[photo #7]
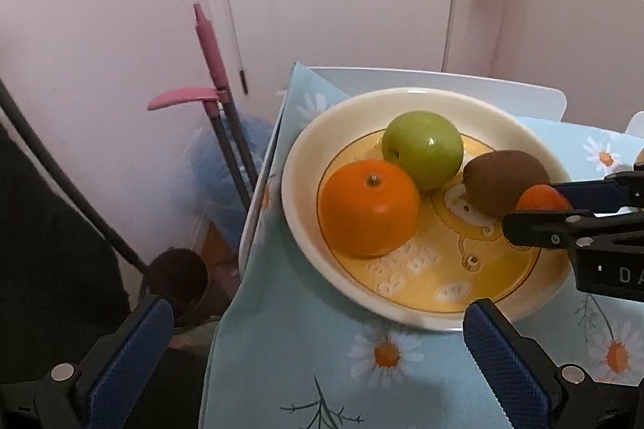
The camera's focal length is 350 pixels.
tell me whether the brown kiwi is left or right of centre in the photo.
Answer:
Right
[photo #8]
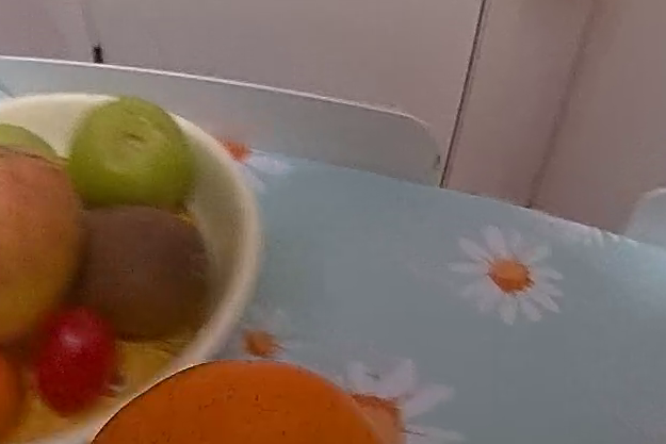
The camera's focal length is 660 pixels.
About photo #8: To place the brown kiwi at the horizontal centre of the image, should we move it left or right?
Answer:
Right
